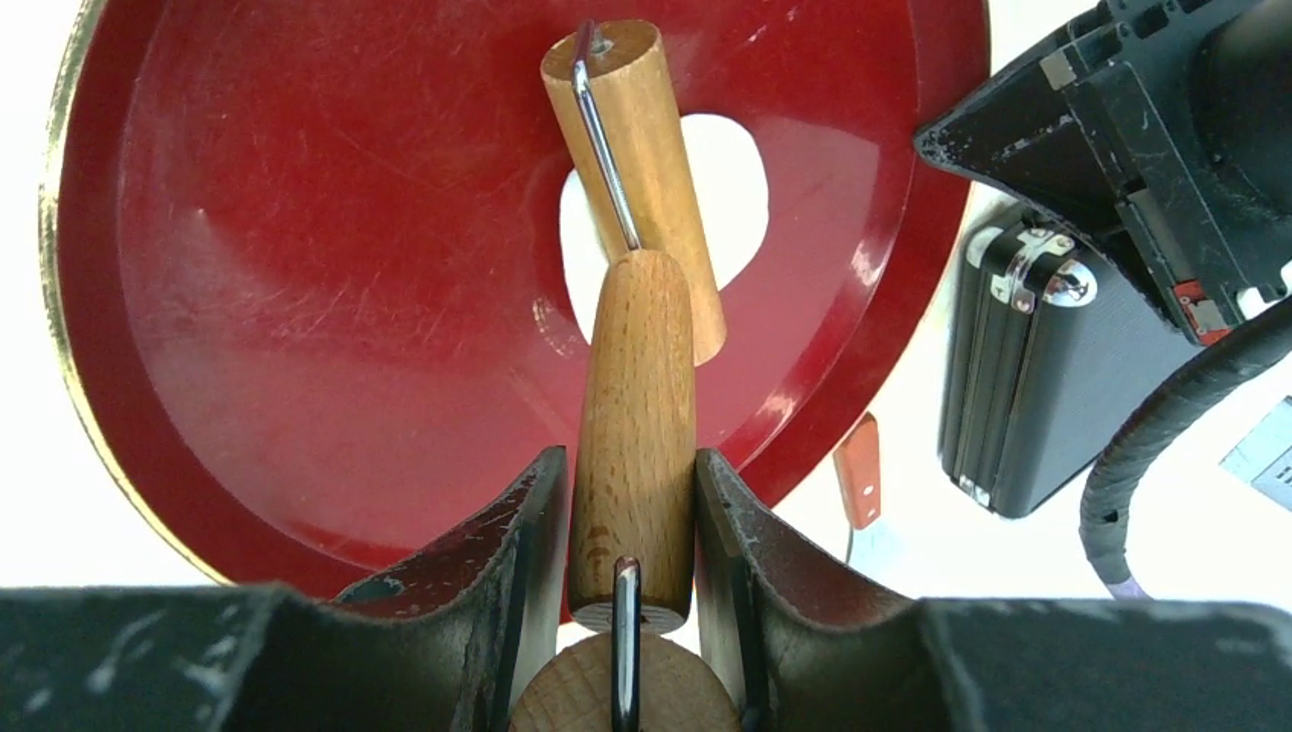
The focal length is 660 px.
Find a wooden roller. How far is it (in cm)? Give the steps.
Location: (634, 468)
Edges: (579, 439), (695, 442)
Apparent span = √((695 − 579)² + (442 − 439)²) = 116 px
Physical span ≈ 2.5 cm
Depth = focal length × physical span / apparent span = 660 × 2.5 / 116 = 14.2 cm
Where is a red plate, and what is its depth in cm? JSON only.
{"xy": [320, 342], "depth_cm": 19.1}
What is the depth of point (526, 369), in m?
0.235
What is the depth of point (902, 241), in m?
0.295
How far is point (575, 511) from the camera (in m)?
0.130
